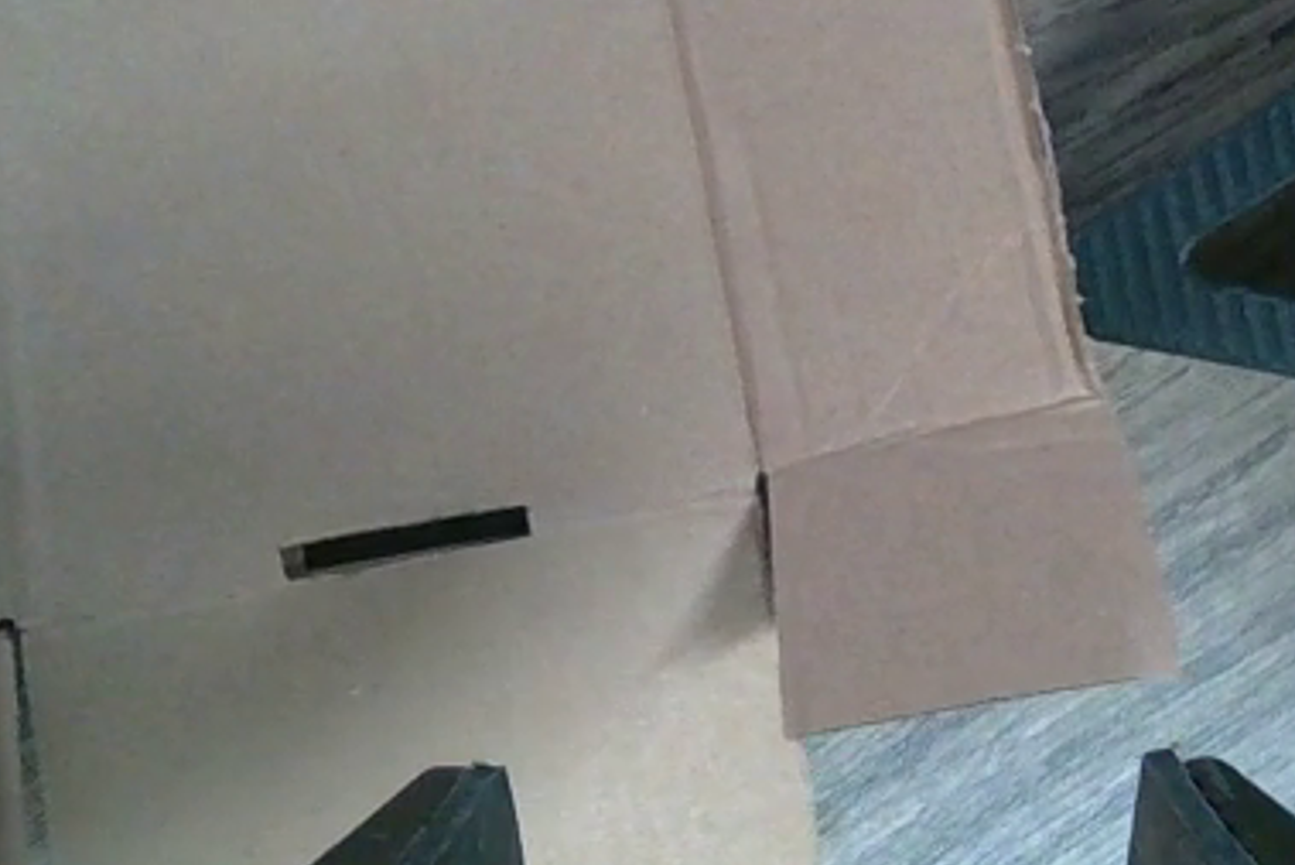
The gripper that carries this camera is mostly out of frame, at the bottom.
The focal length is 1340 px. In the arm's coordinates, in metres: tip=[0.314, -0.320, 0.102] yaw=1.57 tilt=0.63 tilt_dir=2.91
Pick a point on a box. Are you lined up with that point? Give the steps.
Box: at (234, 237)
Spot straight below the gripper: (726, 725)
Error right in the image ≈ -0.065 m
Error up in the image ≈ 0.063 m
Image right, in the arm's axes = (cos(yaw), sin(yaw)) = (cos(1.57), sin(1.57)) = (0.001, 1.000)
Image up, in the arm's axes = (-sin(yaw), cos(yaw)) = (-1.000, 0.001)
Move = error right · image right + error up · image up = -0.065 · (0.001, 1.000) + 0.063 · (-1.000, 0.001) = (-0.063, -0.065) m
Target = tip + move = (0.314, -0.320) + (-0.063, -0.065) = (0.251, -0.385) m
Length of the move = √((-0.063)² + (-0.065)²) = 0.091 m
Lined up (within 0.02 m)? 0.091 ≥ 0.02, so no
